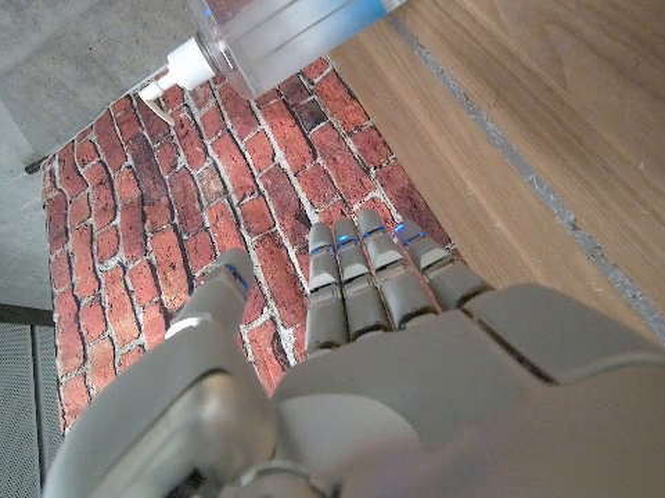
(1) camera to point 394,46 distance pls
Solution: 39.0 centimetres
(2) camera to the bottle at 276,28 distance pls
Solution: 25.3 centimetres
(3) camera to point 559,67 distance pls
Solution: 19.6 centimetres
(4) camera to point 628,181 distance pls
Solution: 18.9 centimetres
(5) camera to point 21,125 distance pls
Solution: 79.8 centimetres
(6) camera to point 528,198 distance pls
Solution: 28.4 centimetres
